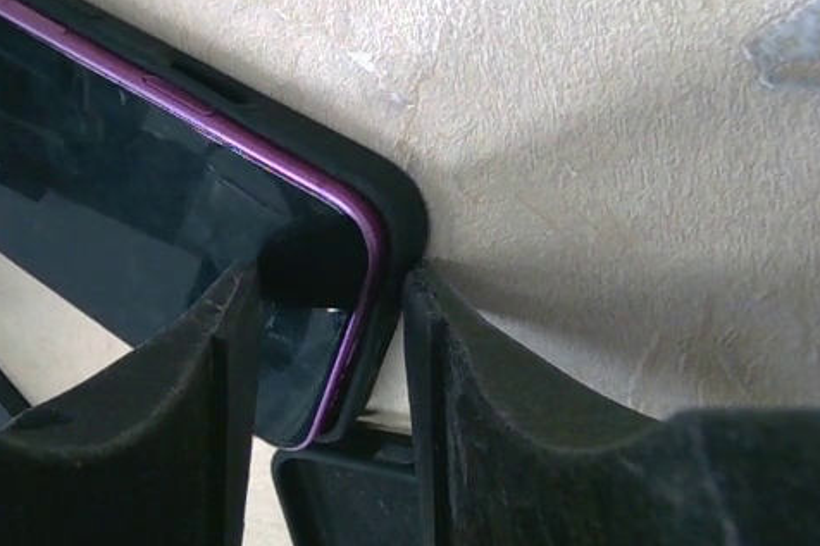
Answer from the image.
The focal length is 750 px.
> How much approach distance remains between the fingertips and the black phone case @ 359,166? Roughly is fine.
1 centimeter more.
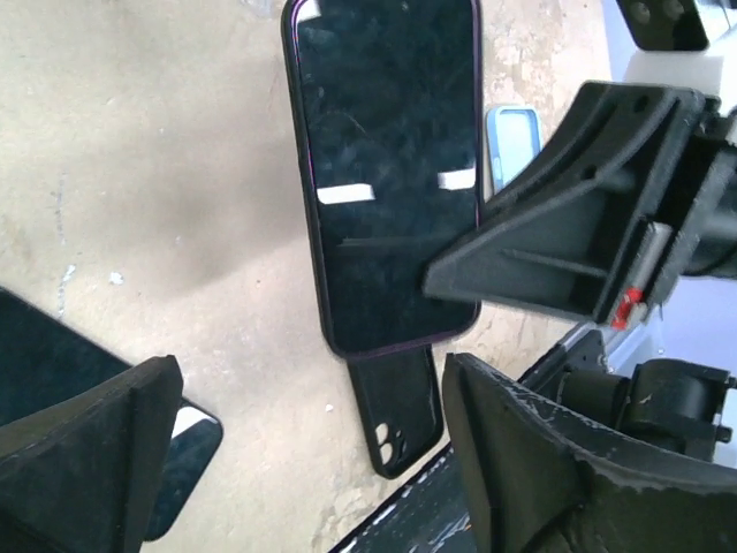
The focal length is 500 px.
> How much approach distance remains between the fingertips and the light blue case @ 513,127? Roughly is fine.
34 centimeters more.
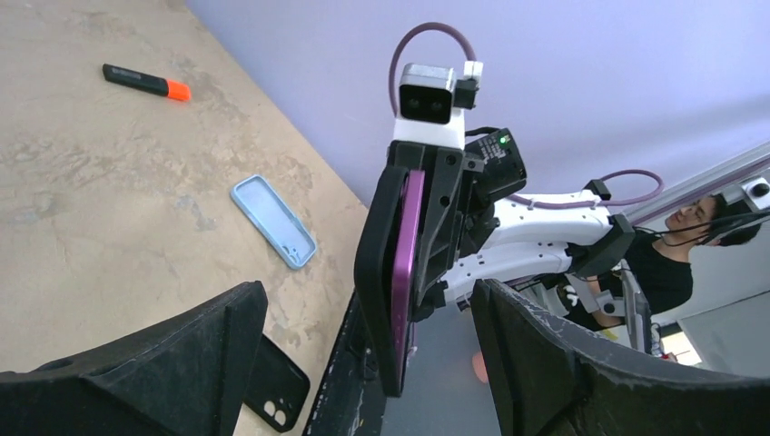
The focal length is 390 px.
> How much approach distance remains between the fingertips and the purple-edged phone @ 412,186? Roughly is fine.
6 centimeters more.
